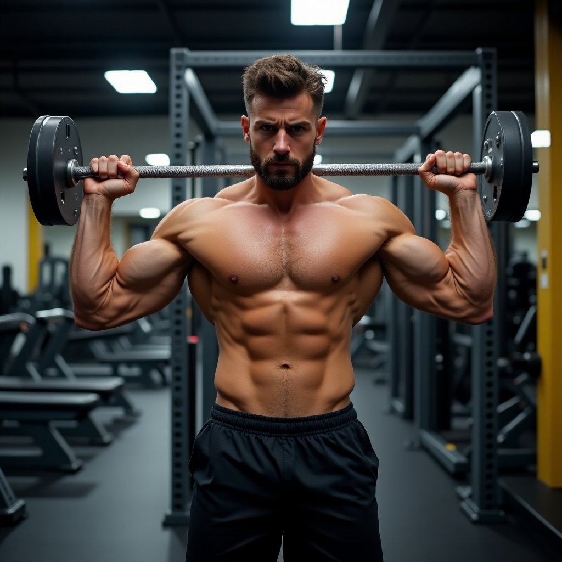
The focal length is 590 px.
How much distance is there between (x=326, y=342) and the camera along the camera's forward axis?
129 centimetres

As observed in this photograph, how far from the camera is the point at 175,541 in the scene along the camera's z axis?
2.32 m

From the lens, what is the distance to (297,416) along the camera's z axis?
1252 millimetres

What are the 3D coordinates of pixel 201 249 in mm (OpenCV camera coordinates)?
(-174, -69, 1303)

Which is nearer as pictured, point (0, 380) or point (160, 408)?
point (0, 380)

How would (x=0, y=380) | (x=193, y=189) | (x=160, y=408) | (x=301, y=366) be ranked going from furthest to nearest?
(x=160, y=408)
(x=0, y=380)
(x=193, y=189)
(x=301, y=366)

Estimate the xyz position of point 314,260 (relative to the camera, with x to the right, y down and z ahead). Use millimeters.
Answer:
(72, -45, 1285)

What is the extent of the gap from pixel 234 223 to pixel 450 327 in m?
2.79

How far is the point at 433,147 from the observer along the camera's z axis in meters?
3.55

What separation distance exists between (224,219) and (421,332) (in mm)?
2439

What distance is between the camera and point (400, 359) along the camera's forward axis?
569cm

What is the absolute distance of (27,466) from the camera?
3260 millimetres

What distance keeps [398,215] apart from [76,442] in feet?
10.5

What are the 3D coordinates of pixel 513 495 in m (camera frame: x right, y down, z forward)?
(1.01, 0.93, 2.56)

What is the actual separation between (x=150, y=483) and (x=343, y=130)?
7.67 feet

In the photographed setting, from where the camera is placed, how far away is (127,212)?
28.2 feet

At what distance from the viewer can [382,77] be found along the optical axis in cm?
691

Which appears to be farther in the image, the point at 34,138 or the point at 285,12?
the point at 285,12

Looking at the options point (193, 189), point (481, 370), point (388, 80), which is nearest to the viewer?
point (481, 370)

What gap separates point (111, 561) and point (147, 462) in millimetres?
1253

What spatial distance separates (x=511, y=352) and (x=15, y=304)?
16.6 ft

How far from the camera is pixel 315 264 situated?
1.28 meters

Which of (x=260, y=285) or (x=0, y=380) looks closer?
(x=260, y=285)
